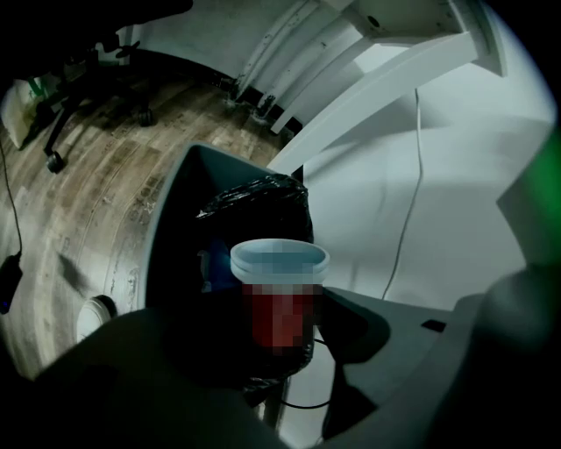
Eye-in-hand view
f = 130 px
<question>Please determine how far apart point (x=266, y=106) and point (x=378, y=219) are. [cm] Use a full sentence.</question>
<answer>The distance from point (x=266, y=106) to point (x=378, y=219) is 79.4 centimeters.</answer>
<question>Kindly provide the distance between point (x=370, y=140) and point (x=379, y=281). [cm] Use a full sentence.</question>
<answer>Going straight from point (x=370, y=140) to point (x=379, y=281) covers 40.9 centimeters.</answer>
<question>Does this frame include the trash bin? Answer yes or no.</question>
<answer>yes</answer>
